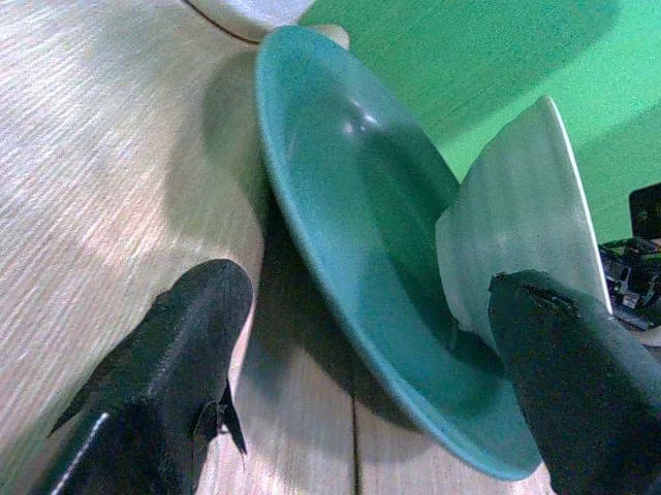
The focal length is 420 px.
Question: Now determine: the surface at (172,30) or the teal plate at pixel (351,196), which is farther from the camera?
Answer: The teal plate at pixel (351,196)

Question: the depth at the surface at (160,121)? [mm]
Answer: About 143 millimetres

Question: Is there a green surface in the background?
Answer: Yes, there is a bright green surface in the background.

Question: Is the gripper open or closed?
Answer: The gripper is open.

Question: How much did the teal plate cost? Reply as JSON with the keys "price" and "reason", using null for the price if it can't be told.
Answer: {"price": null, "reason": "The photo does not show what the plate cost."}

